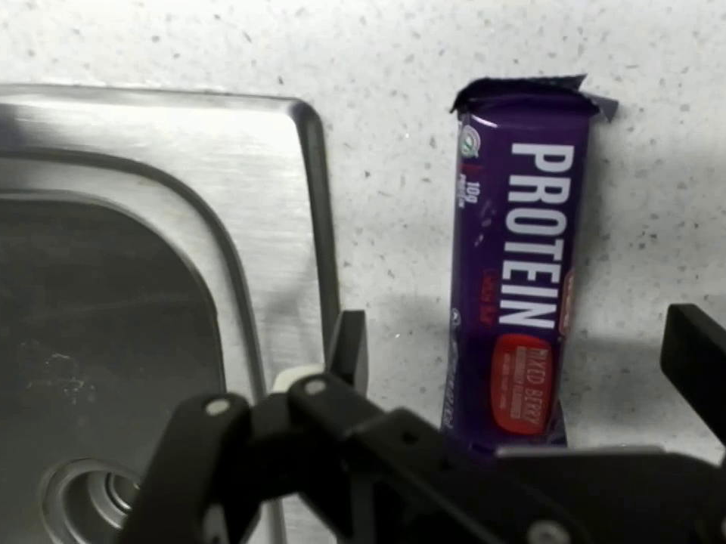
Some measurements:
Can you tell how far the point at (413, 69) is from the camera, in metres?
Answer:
0.168
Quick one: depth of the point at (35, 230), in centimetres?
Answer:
36.7
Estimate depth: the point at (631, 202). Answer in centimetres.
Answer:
16.7
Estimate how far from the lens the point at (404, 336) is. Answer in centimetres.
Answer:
20.0
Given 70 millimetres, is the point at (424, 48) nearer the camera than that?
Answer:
Nope
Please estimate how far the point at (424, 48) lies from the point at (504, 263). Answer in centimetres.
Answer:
6.9
